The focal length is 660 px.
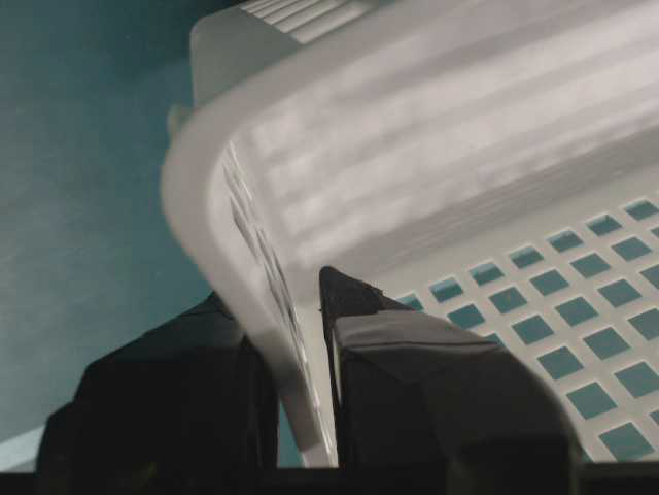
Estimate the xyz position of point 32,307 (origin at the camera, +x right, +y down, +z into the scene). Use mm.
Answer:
(-99, 22, 228)

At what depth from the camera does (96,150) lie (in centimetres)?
21.3

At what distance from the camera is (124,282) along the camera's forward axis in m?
0.233

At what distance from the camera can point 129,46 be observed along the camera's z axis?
204 mm

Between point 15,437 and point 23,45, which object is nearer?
point 23,45

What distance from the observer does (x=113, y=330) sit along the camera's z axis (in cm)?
24.0

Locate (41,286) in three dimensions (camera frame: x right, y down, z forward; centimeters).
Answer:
(-9.5, 1.5, 22.6)

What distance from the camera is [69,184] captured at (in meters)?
0.215

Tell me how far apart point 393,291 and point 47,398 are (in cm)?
13.4

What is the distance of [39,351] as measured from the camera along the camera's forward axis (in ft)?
0.770

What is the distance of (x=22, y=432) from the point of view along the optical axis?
245mm

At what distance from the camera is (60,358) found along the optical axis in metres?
0.238

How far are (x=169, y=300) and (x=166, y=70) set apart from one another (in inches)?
3.25

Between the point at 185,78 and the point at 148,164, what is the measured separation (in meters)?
0.031

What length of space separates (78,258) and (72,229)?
0.011 m

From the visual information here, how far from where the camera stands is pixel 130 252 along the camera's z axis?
23.0cm

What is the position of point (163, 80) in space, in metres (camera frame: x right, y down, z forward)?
(-0.050, -0.052, 0.211)

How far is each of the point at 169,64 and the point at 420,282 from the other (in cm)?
11.4

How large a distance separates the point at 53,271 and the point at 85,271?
0.42 inches
